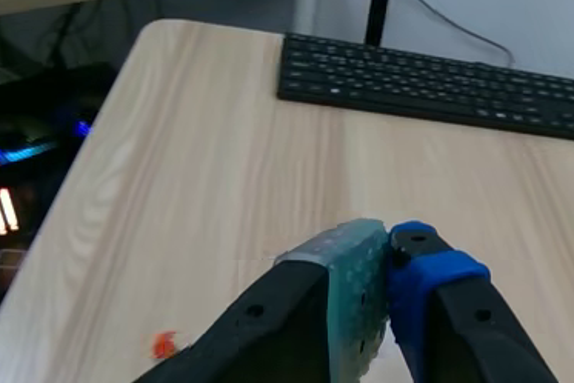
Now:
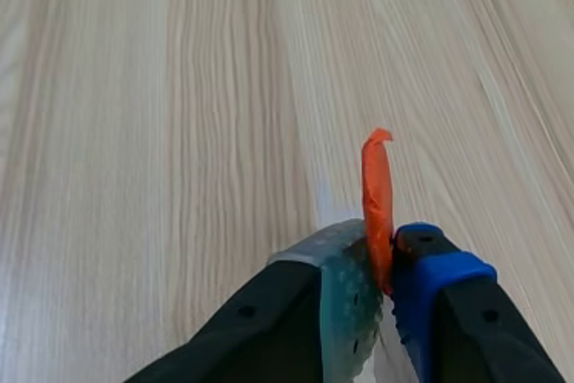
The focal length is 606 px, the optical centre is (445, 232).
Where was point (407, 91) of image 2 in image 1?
[451, 230]
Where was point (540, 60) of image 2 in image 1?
[573, 217]
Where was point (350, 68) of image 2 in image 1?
[403, 205]
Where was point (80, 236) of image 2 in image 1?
[147, 319]
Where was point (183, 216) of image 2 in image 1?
hidden
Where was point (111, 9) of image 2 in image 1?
[205, 137]
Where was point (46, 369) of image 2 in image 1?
out of view
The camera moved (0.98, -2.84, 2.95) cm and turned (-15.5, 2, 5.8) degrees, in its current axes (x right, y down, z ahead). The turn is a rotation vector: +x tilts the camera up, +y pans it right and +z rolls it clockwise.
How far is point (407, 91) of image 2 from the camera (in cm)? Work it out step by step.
In image 1: (451, 230)
Lens distortion: small
Corrected for the turn = (451, 230) rotated by (15.5, -2, -5.8) degrees = (421, 63)
Disparity in y = 63 − 91 = -28 px
Pixels from centre = 63 − 232 = -169 px
Depth = (focal length × move down − pixels from centre × move ahead) / disparity = (606 × (-2.84) − (-169) × 2.95) / (-28) = (-1721.04 − (-498.55)) / (-28) = -1222.49 / (-28) = 43.7 cm
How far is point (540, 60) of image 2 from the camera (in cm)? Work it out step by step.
In image 1: (573, 217)
Lens distortion: small
Corrected for the turn = (573, 217) rotated by (15.5, -2, -5.8) degrees = (546, 36)
Disparity in y = 36 − 60 = -24 px
Pixels from centre = 36 − 232 = -196 px
Depth = (focal length × move down − pixels from centre × move ahead) / disparity = (606 × (-2.84) − (-196) × 2.95) / (-24) = (-1721.04 − (-578.2)) / (-24) = -1142.84 / (-24) = 47.6 cm
